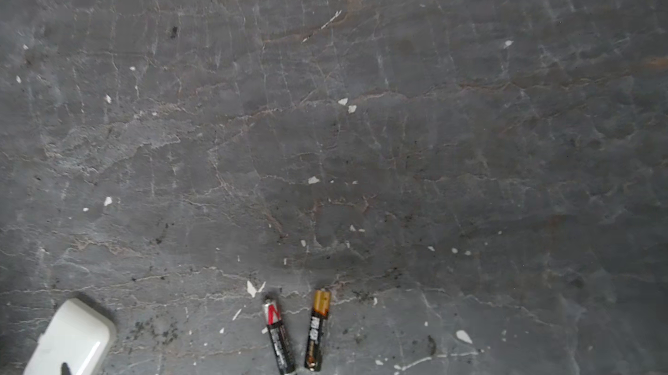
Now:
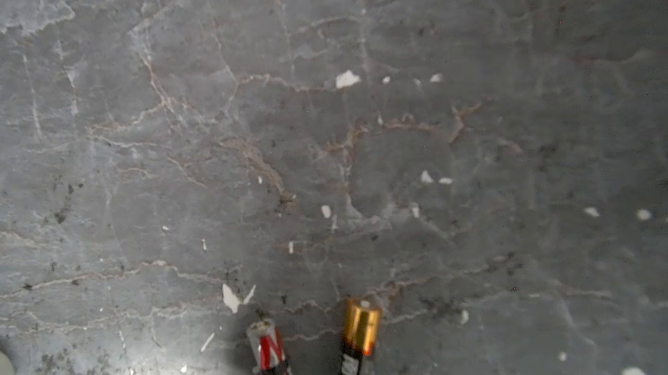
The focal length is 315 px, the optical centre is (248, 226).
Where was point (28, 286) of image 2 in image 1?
[134, 279]
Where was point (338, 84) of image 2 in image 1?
[309, 182]
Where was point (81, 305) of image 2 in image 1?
[164, 291]
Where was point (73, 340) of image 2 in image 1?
[156, 312]
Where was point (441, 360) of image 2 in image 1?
[365, 326]
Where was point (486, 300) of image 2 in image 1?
[385, 292]
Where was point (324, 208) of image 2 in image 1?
[302, 241]
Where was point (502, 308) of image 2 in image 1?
[394, 296]
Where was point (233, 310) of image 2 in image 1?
[252, 295]
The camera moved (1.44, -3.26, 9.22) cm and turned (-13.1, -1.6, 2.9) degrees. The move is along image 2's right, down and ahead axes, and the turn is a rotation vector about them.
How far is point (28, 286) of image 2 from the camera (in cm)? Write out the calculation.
Match in image 1: (134, 279)
Lens distortion: small
Corrected for the turn = (134, 279) rotated by (13.1, 1.6, -2.9) degrees = (146, 212)
Parallax in x = 146 - 28 = 118 px
Pixels from centre = 146 - 248 = -102 px
Depth = (focal length * move right - pixels from centre * move ahead) / parallax = (315 * 1.44 - (-102) * 9.22) / 118 = (453.6 - (-940.44)) / 118 = 1394.04 / 118 = 11.8 cm
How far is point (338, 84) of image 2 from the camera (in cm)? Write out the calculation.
Match in image 1: (309, 182)
Lens distortion: small, but non-square pixels can throw off triangulation
Estimated depth: about 9.9 cm
